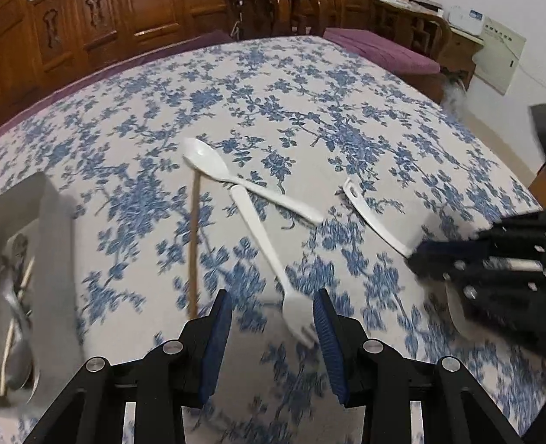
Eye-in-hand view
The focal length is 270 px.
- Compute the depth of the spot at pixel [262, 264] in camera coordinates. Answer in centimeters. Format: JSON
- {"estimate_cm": 19.0}
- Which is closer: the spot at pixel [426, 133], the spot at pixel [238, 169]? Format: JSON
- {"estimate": "spot at pixel [238, 169]"}
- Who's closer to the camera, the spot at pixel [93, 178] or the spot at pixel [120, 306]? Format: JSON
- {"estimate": "spot at pixel [120, 306]"}
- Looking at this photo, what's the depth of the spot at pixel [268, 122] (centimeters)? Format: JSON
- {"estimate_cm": 30.0}
